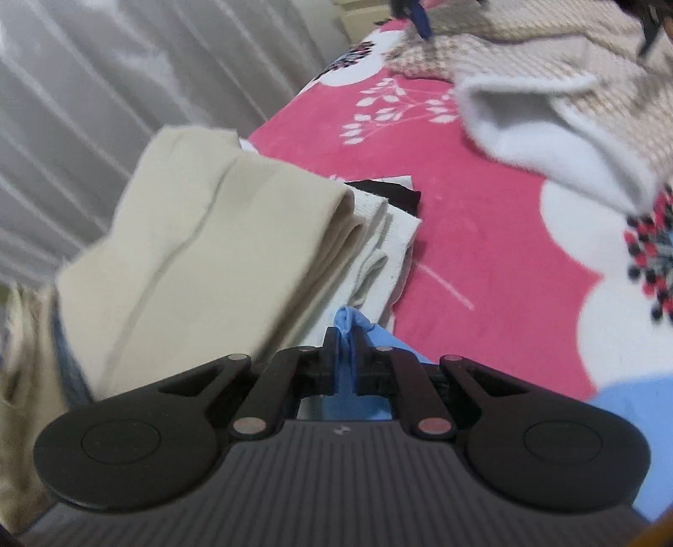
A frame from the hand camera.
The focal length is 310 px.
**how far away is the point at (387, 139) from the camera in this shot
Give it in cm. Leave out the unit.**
29.2

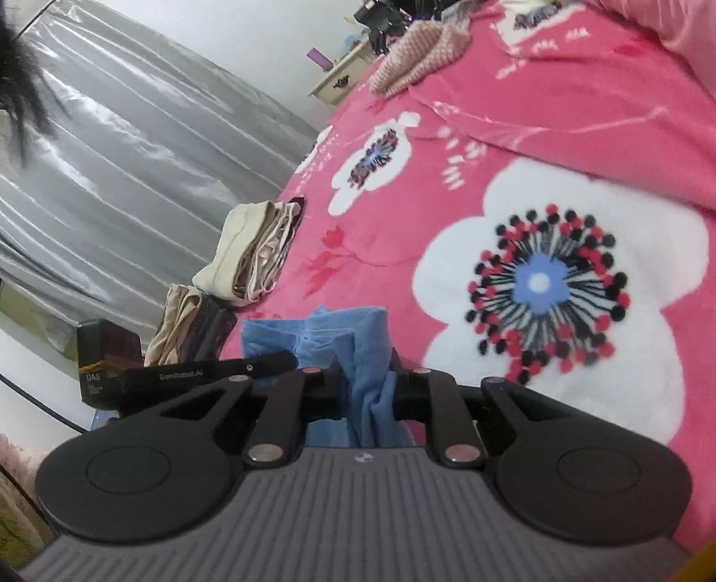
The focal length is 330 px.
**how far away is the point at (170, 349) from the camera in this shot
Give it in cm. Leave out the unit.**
59.8

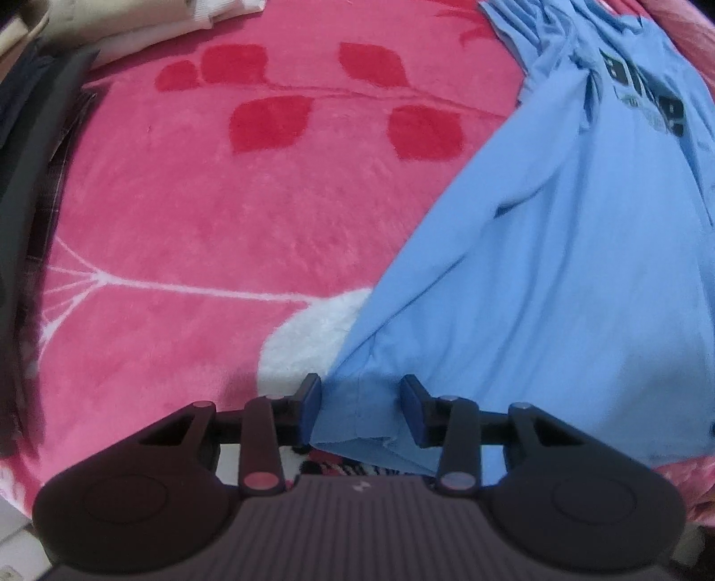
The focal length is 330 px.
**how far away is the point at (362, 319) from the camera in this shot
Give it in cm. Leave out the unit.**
15.2

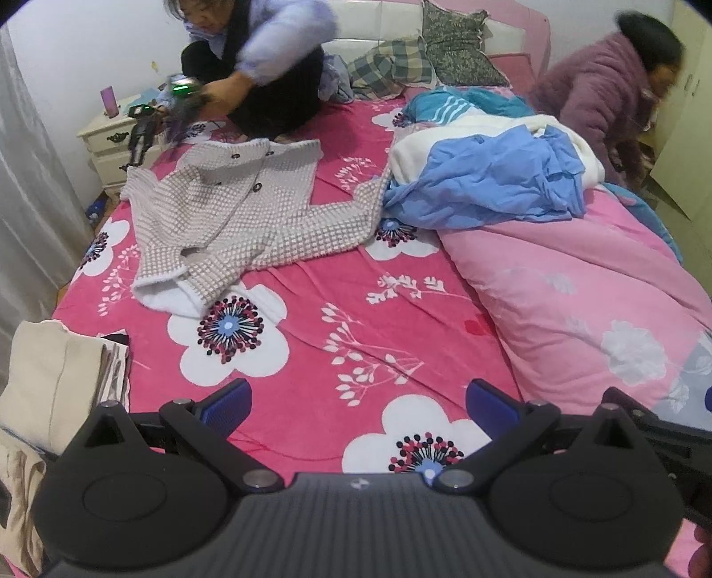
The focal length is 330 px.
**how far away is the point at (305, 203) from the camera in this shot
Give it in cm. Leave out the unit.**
66.1

